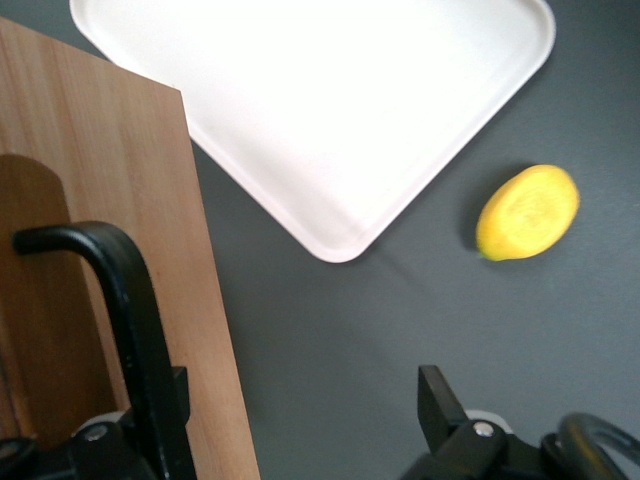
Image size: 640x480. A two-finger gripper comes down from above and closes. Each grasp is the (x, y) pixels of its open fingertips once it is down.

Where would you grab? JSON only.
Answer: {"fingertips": [[485, 178], [550, 248]]}

